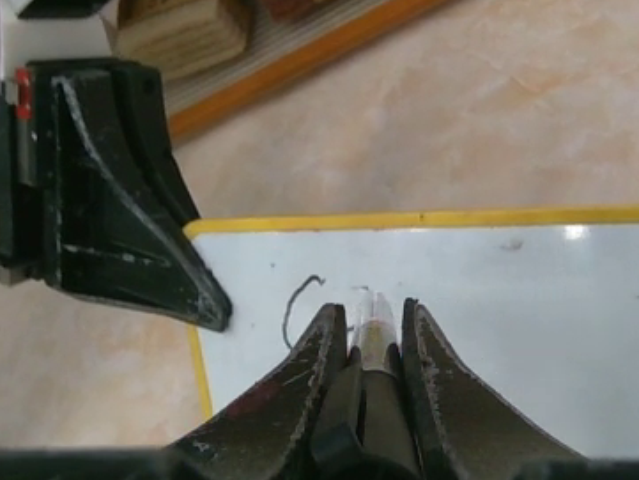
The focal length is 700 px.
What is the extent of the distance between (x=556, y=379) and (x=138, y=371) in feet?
1.146

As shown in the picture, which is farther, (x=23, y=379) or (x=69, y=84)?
(x=23, y=379)

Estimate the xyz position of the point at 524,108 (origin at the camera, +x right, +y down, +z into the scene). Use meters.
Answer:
(0.138, -0.088, 0.452)

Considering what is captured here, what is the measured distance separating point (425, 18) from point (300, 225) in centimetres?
32.2

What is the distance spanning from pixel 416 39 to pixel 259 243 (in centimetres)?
30.5

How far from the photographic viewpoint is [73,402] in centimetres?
52.6

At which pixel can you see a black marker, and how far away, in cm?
(367,457), 8.6 cm

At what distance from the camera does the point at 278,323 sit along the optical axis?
29.0 cm

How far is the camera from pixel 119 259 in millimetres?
321

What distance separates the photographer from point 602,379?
224 mm

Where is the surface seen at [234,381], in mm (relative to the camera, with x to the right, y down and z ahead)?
(-36, 61, 305)

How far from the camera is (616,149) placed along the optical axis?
40.4 cm

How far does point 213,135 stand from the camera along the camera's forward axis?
59.6cm

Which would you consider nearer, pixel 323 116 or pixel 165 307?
pixel 165 307

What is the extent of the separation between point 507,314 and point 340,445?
0.164m

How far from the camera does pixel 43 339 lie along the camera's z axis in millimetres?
576

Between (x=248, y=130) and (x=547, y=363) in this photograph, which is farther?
(x=248, y=130)

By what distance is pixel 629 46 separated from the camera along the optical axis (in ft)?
1.422
